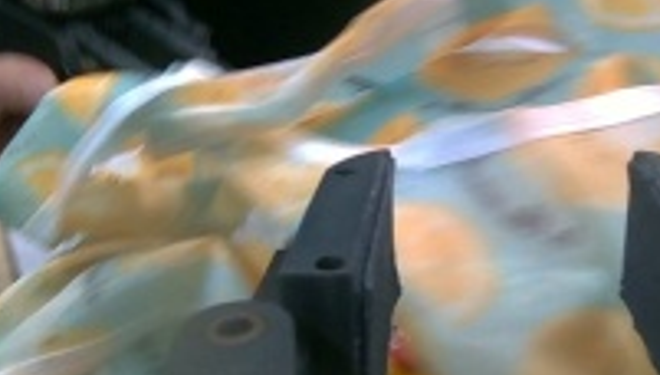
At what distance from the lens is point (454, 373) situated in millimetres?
129

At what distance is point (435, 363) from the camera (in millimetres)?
132

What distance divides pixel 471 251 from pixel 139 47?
8.45 inches

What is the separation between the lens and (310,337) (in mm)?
76

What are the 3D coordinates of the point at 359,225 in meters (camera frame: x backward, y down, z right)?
(-0.083, 0.004, 0.004)

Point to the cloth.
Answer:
(609, 50)

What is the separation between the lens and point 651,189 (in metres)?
0.09

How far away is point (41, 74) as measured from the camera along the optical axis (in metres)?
0.30

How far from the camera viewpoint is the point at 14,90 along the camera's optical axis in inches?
11.78

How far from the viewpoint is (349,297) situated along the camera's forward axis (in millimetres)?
74

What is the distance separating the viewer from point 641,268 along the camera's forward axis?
9.1 cm

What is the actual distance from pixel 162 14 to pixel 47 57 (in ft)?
0.20

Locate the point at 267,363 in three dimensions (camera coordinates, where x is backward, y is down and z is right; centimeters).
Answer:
(-6.5, 1.5, -0.5)
